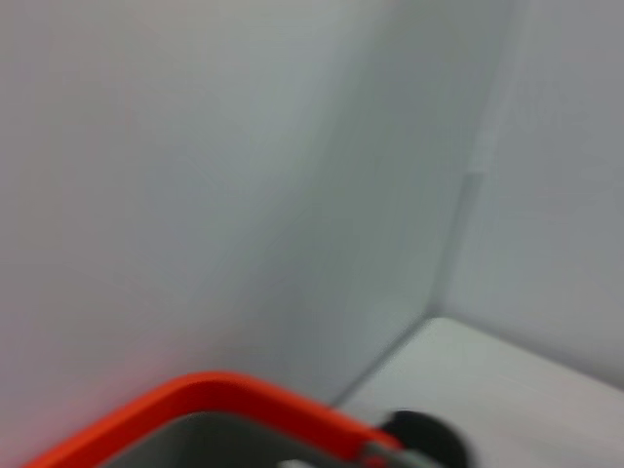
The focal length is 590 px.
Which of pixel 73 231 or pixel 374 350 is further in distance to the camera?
pixel 374 350

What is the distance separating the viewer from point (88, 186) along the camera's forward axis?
259 millimetres

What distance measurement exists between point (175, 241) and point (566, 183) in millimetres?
543

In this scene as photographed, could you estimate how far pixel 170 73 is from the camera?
27.5 cm

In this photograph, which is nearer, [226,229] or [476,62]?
[226,229]

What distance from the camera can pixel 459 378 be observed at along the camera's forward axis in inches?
27.10

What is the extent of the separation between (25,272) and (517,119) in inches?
23.94

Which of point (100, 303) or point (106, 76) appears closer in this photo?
point (106, 76)

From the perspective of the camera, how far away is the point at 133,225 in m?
0.287

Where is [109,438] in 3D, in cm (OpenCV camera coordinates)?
(-10.2, 10.4, 31.1)

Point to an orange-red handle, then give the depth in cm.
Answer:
(224,405), 36.3 cm

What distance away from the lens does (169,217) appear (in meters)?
0.304

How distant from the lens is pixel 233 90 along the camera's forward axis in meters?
0.313

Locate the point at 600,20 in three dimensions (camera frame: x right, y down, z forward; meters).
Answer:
(0.311, -0.229, 0.633)

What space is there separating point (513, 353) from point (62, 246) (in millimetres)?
625

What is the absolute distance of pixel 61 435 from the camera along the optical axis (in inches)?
11.68

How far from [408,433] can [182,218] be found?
9.70 inches

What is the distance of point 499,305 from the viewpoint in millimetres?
793
